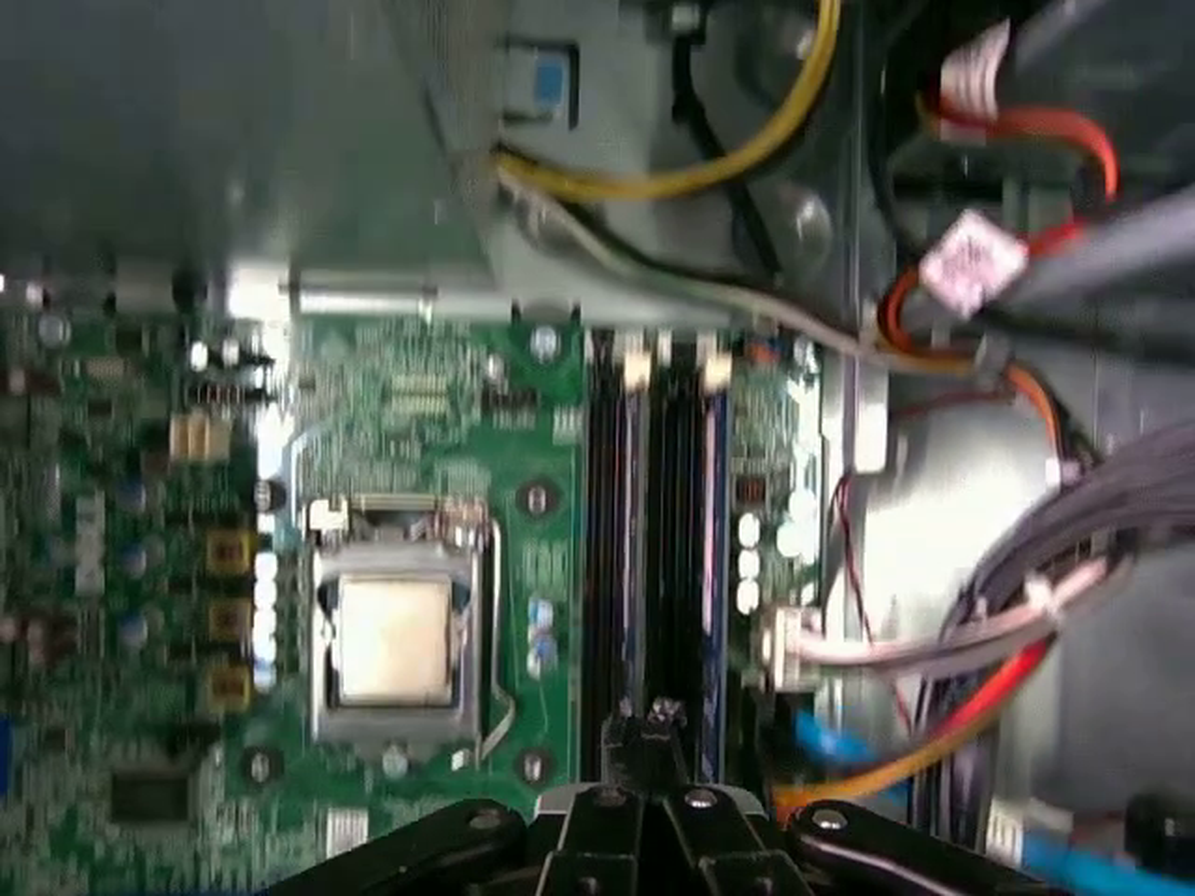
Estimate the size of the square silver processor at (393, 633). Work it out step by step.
Physical size ~ 3.5 cm
Edge pixels: (393, 577), (393, 704)
Size in the image = 704 - 577 = 127 px
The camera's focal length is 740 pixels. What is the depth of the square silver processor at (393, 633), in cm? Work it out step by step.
Distance from the camera = focal length * physical size / size in the image = 740 * 3.5 / 127 = 20.4 cm
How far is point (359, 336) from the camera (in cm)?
20.4
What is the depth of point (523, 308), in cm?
21.5
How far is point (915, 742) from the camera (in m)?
0.164
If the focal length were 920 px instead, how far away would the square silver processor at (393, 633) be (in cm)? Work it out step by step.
Distance from the camera = focal length * physical size / size in the image = 920 * 3.5 / 127 = 25.4 cm
